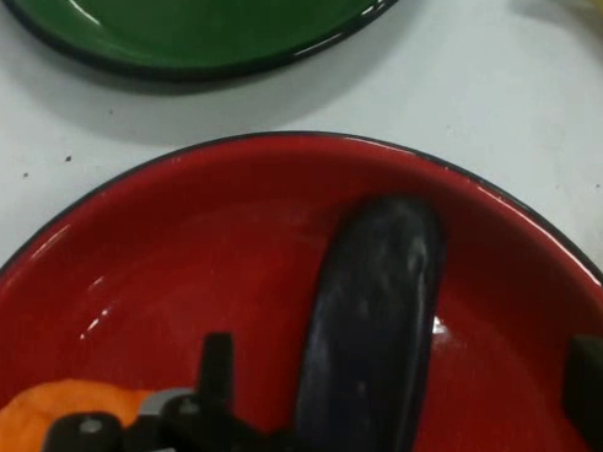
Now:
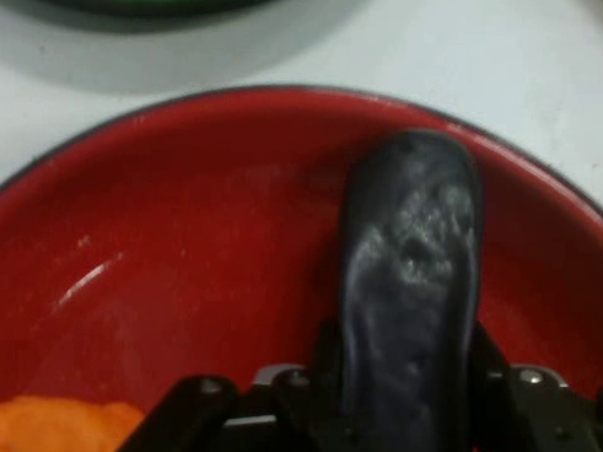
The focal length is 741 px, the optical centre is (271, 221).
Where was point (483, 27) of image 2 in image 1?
[491, 71]
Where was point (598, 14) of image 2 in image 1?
[598, 53]
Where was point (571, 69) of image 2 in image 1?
[574, 104]
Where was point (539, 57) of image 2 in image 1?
[544, 94]
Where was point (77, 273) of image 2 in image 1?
[141, 299]
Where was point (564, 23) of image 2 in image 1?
[566, 63]
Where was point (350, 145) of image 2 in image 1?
[367, 180]
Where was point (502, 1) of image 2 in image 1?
[509, 47]
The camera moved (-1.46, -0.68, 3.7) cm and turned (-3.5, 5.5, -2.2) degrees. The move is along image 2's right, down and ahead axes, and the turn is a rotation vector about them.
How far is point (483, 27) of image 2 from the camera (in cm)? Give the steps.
In image 1: (491, 71)
Lens distortion: small
With the camera's turn undone = (491, 71) rotated by (3.5, -5.5, 2.2) degrees = (424, 35)
Parallax in x = 424 - 483 = -59 px
Pixels from centre = 424 - 271 = 153 px
Depth = (focal length · move right - pixels from centre · move ahead) / parallax = (741 · (-1.46) - 153 · 3.7) / (-59) = (-1081.86 - 566.1) / (-59) = -1647.96 / (-59) = 27.9 cm
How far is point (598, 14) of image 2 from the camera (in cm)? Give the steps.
In image 1: (598, 53)
Lens distortion: small
With the camera's turn undone = (598, 53) rotated by (3.5, -5.5, 2.2) degrees = (527, 23)
Parallax in x = 527 - 598 = -71 px
Pixels from centre = 527 - 271 = 256 px
Depth = (focal length · move right - pixels from centre · move ahead) / parallax = (741 · (-1.46) - 256 · 3.7) / (-71) = (-1081.86 - 947.2) / (-71) = -2029.06 / (-71) = 28.6 cm
